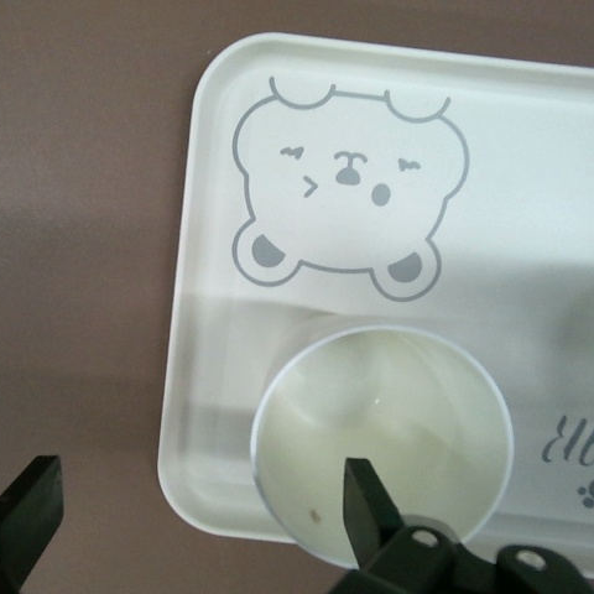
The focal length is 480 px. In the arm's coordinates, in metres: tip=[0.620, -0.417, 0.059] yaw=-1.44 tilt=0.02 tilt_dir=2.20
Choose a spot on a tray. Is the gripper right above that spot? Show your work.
Tray: pixel (576, 186)
Where the gripper would land: (213, 422)
Gap right in the picture ≈ 0.162 m
Gap up in the picture ≈ 0.106 m
Picture right, in the arm's axes = (cos(yaw), sin(yaw)) = (cos(-1.44), sin(-1.44)) = (0.130, -0.991)
Picture up, in the arm's axes = (-sin(yaw), cos(yaw)) = (0.991, 0.130)
Move = gap right * picture right + gap up * picture up = 0.162 * (0.130, -0.991) + 0.106 * (0.991, 0.130) = (0.126, -0.147) m
Target = tip + move = (0.620, -0.417) + (0.126, -0.147) = (0.746, -0.564) m
Distance to move = sqrt(0.126^2 + (-0.147)^2) = 0.194 m
Lined up (within 0.02 m)? 0.194 >= 0.02, so no
